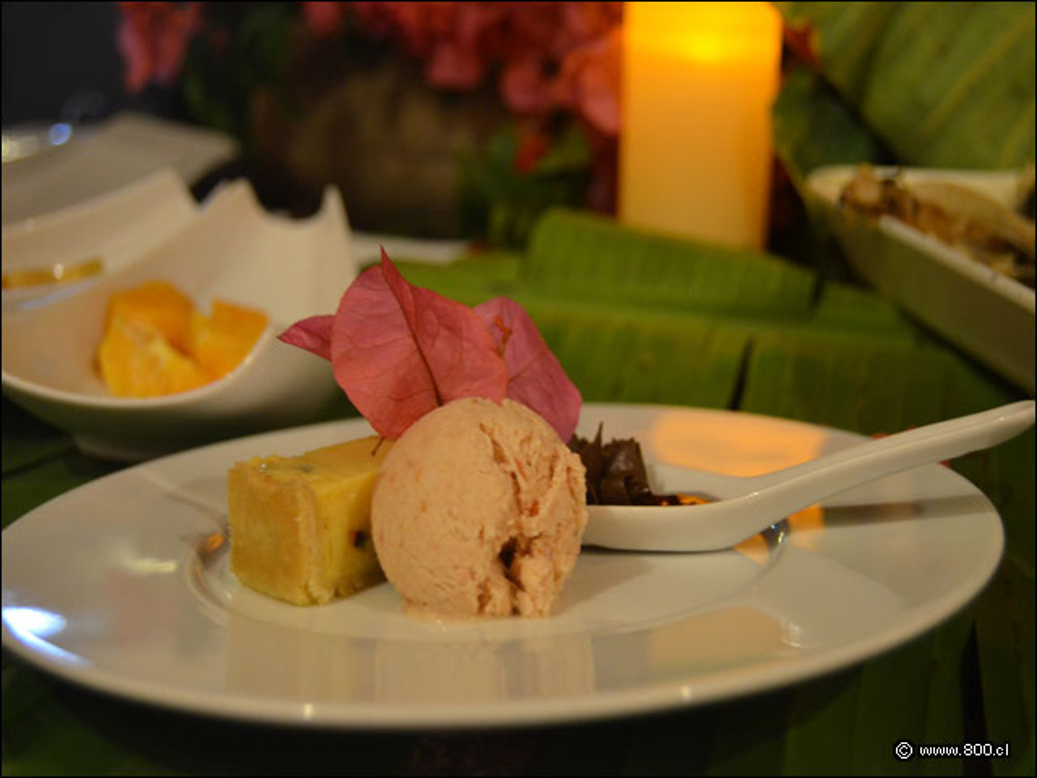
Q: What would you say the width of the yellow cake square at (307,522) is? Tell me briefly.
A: I'd say 4.7 centimeters.
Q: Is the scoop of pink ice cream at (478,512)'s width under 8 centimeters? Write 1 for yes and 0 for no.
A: 1
